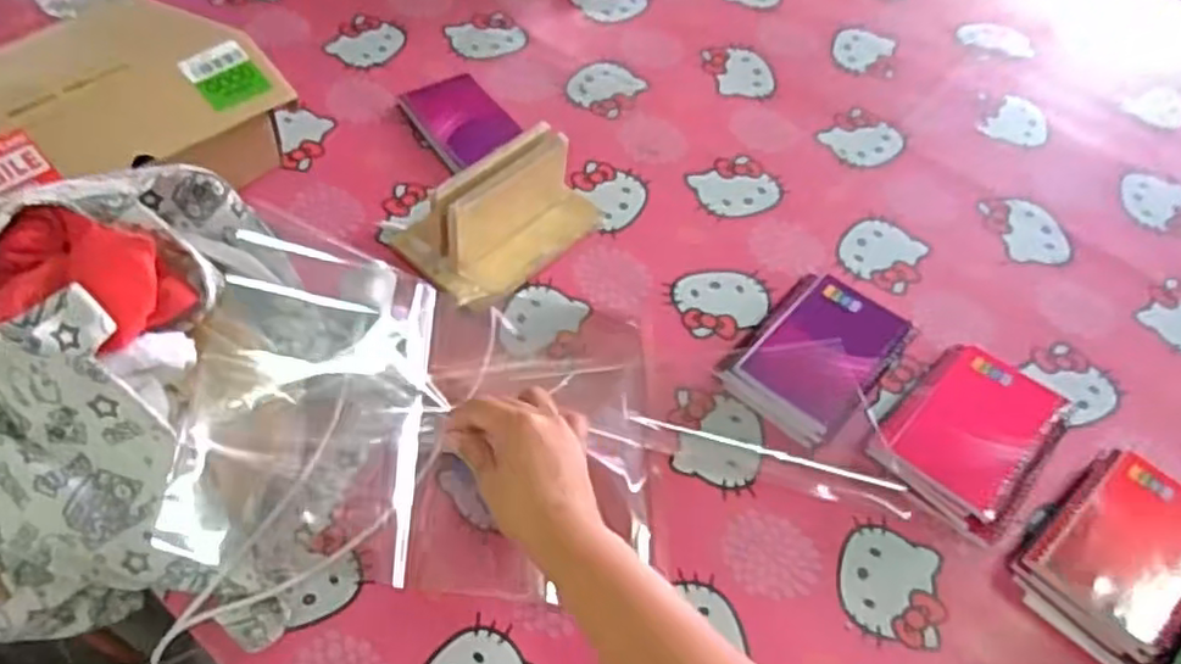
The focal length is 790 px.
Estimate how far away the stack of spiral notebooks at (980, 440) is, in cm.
59.1
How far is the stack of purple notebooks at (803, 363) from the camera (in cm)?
61.9
